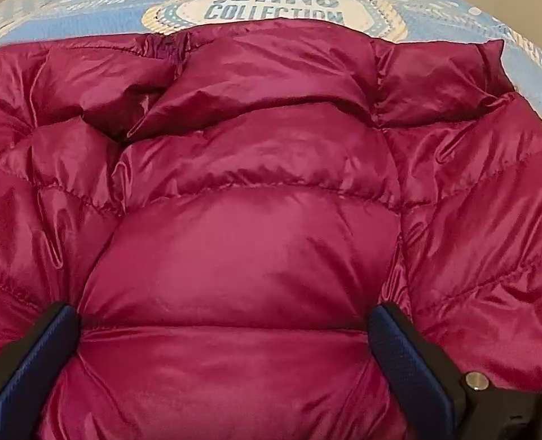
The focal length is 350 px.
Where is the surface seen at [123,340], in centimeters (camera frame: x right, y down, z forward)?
(-4.1, 3.5, 8.8)

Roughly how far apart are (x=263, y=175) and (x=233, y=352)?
59mm

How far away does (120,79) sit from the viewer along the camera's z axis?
0.135 meters

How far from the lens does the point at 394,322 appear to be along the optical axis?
9.1 centimetres

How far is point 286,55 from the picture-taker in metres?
0.144

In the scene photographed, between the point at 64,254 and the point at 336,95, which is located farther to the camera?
the point at 336,95

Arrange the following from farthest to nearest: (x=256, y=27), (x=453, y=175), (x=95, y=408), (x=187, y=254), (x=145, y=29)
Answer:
(x=145, y=29) > (x=256, y=27) > (x=453, y=175) > (x=187, y=254) > (x=95, y=408)

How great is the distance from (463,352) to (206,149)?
11.2 cm

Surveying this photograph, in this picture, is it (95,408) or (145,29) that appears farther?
(145,29)

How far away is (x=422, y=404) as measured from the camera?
0.071 meters

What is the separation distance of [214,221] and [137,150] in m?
0.051

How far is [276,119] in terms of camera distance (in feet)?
0.419

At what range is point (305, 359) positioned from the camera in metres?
0.089

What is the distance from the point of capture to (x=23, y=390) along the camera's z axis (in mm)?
58

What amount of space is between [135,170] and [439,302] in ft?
0.395

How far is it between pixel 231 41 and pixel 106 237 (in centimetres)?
10.7

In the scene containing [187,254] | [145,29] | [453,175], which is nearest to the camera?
[187,254]

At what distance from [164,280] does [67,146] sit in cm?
7.3

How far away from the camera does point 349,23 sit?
0.360m

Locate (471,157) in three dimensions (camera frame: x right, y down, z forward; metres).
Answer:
(0.088, -0.025, 0.130)

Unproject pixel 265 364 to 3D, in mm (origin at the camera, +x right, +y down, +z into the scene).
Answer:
(0, 38, 85)

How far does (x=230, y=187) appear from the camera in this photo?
11.5 centimetres

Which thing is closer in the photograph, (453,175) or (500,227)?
(500,227)
